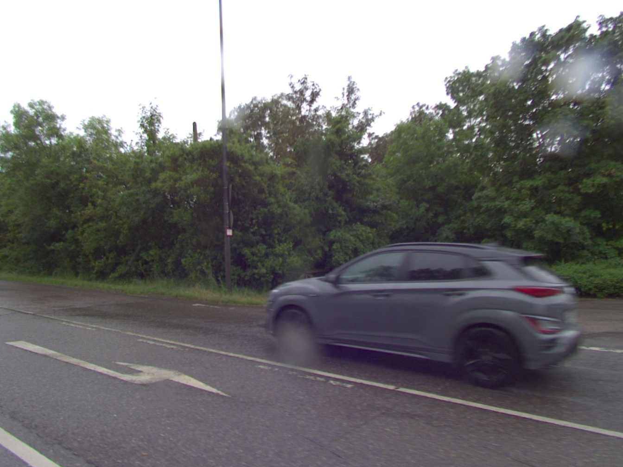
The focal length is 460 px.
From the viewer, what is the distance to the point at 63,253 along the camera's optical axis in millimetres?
21351

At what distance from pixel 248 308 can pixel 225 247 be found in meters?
3.55

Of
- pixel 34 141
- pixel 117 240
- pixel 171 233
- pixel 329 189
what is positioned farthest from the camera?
pixel 34 141

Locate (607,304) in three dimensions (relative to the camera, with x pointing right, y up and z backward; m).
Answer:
(2.69, -0.64, -4.46)

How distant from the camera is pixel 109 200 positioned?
62.5 feet

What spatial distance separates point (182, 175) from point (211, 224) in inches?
78.8

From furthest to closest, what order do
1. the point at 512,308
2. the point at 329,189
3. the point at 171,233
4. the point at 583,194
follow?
the point at 583,194 > the point at 329,189 > the point at 171,233 > the point at 512,308

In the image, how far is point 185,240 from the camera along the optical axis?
51.5ft

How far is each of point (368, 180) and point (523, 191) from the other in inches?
279

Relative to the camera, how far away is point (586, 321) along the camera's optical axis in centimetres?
445

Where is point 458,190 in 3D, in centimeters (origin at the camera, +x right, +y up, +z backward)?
(787, 226, -2579)

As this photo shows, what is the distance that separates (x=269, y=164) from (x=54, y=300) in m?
7.35

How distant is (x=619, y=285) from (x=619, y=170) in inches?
718

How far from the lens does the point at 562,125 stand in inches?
787

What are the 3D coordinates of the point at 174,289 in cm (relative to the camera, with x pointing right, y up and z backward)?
(-433, -172, -1424)

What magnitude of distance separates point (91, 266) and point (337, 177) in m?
11.9

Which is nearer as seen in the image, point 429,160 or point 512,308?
point 512,308

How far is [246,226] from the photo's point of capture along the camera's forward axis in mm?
16501

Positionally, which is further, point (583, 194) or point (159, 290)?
point (583, 194)

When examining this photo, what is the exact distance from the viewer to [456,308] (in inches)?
206

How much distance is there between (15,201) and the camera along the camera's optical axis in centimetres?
2363

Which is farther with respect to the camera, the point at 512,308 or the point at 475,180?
the point at 475,180

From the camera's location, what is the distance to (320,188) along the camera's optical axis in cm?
1811
